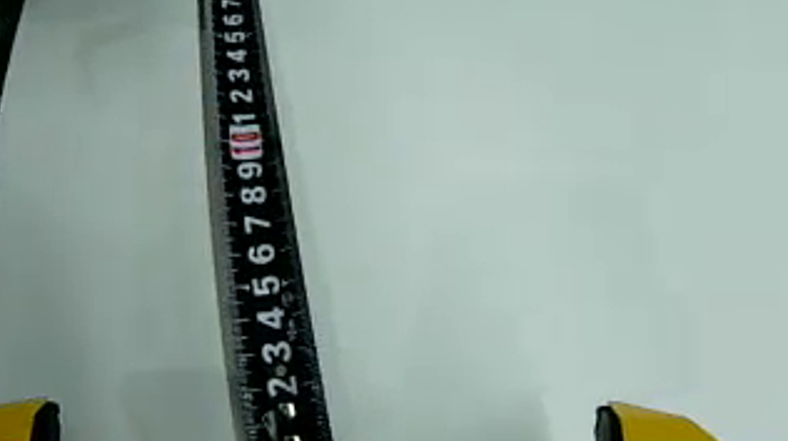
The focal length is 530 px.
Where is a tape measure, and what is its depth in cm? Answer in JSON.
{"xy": [275, 369], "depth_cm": 13.3}
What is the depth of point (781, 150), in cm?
18.0
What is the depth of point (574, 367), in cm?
14.2
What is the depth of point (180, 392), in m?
0.140
